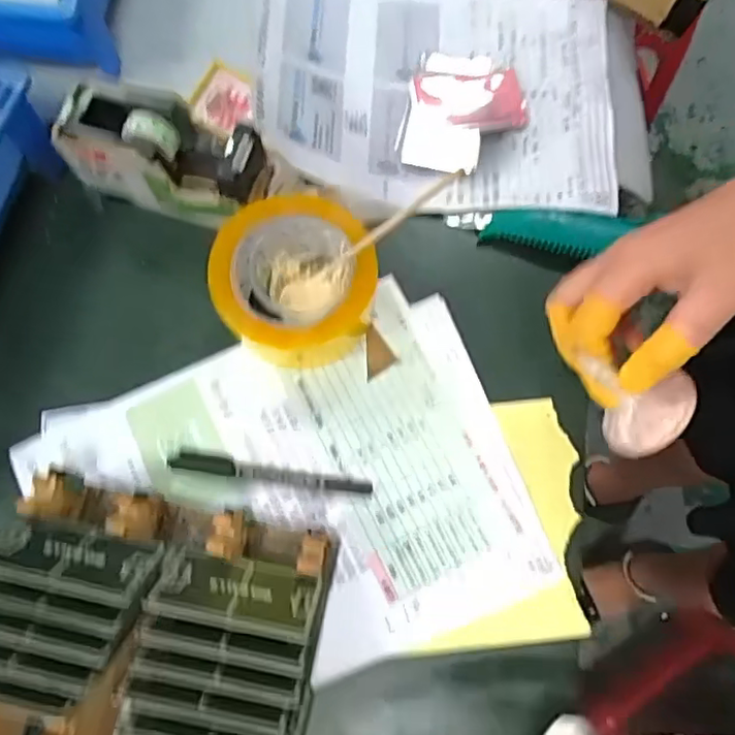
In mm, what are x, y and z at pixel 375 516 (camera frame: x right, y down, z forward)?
(5, 101, 423)

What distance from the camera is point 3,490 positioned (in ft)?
1.434

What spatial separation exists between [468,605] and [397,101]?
1.256 ft

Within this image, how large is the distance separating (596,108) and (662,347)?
0.277 m

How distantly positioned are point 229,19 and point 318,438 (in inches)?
16.43

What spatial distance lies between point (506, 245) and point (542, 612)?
262 mm

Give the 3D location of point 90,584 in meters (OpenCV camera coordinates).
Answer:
(-0.136, 0.106, 0.307)

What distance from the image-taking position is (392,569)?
1.354ft

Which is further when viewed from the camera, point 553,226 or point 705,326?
point 553,226

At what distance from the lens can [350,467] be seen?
0.430 m

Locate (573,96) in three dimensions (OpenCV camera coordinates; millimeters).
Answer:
(166, -219, 505)

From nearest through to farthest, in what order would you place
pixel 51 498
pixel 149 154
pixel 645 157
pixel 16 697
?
pixel 16 697 < pixel 51 498 < pixel 149 154 < pixel 645 157

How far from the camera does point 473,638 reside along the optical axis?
1.307 ft

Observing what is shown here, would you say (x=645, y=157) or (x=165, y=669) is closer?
(x=165, y=669)

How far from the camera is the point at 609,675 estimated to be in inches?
38.41

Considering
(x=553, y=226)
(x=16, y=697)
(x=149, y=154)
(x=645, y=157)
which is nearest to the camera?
(x=16, y=697)

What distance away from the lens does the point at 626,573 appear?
1027 millimetres

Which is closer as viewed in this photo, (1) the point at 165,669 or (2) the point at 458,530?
(1) the point at 165,669

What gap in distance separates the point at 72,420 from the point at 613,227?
0.413 meters

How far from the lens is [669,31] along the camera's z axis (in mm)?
539

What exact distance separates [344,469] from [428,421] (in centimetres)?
6.8

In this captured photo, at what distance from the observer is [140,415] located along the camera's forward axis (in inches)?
17.18

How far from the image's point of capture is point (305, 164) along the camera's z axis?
0.456 m
